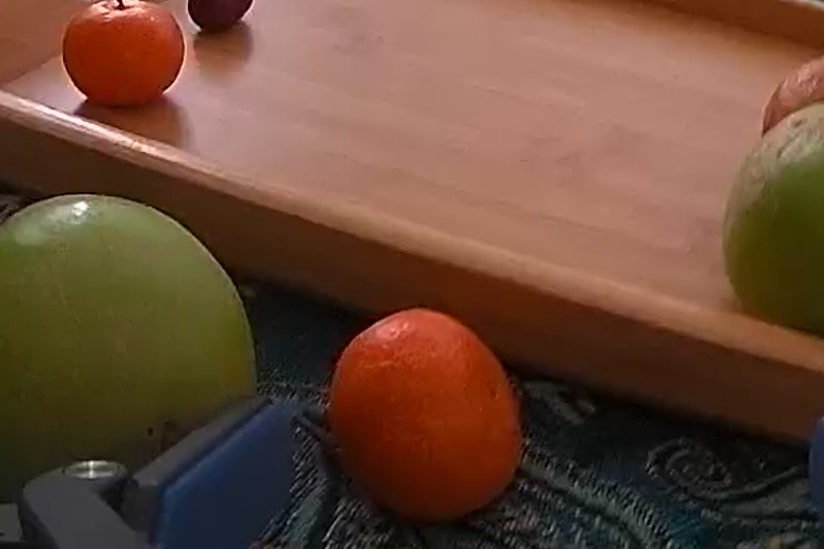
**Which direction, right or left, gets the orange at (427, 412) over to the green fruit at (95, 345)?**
Left.

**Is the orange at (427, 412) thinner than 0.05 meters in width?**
Yes.

